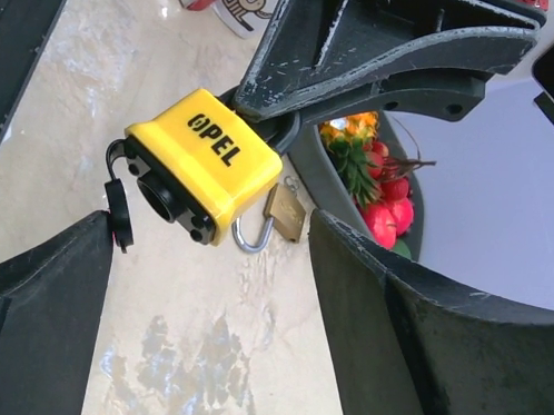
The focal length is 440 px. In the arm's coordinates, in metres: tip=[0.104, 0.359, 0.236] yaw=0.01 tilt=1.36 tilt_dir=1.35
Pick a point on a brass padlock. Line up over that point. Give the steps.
Brass padlock: at (284, 207)
Spot straight below the gripper: (210, 219)
Offset right in the image: about 0.342 m
Offset up in the image: about 0.121 m
Image right, in the arm's axes = (cos(yaw), sin(yaw)) = (cos(0.01), sin(0.01)) = (1.000, 0.010)
Image up, in the arm's axes = (-sin(yaw), cos(yaw)) = (-0.010, 1.000)
Move = offset right * image right + offset up * image up = 0.342 * (1.000, 0.010) + 0.121 * (-0.010, 1.000) = (0.341, 0.124) m
Target = tip + move = (0.104, 0.359) + (0.341, 0.124) = (0.445, 0.483) m
Distance to move = sqrt(0.341^2 + 0.124^2) = 0.363 m
Lined up to begin with (within 0.02 m)? 0.363 >= 0.02, so no
